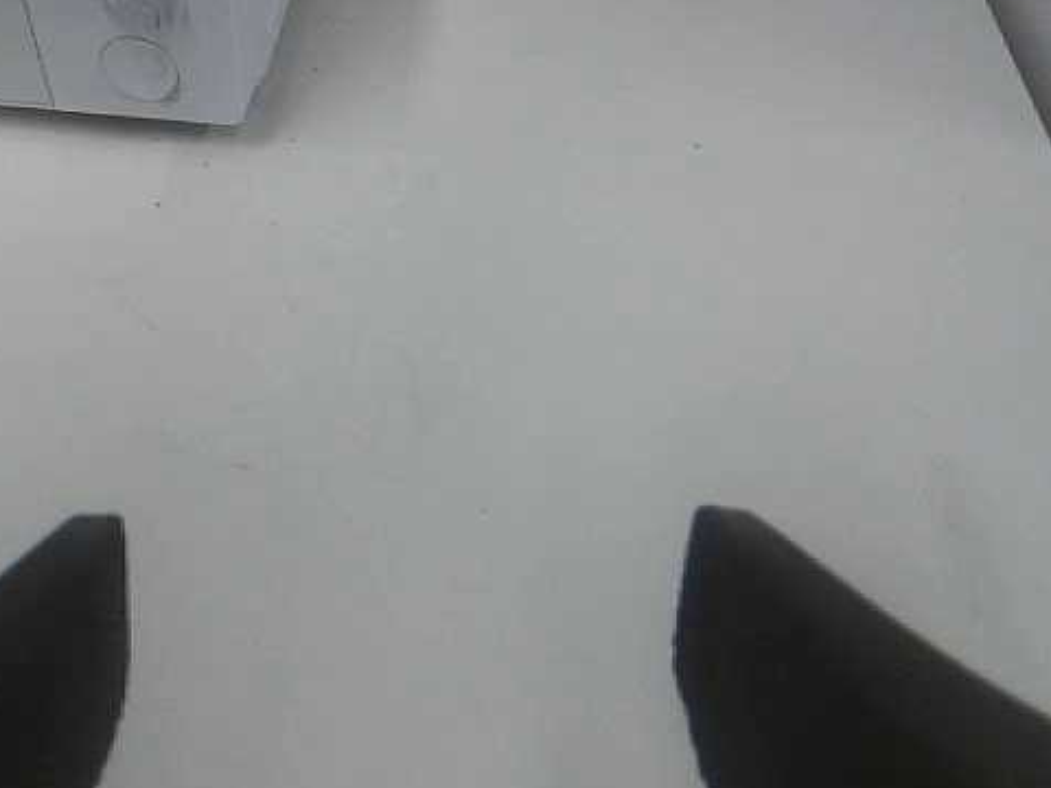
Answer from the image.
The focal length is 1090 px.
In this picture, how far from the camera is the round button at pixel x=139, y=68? Around 50.8 cm
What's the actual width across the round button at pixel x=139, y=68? Around 3.5 cm
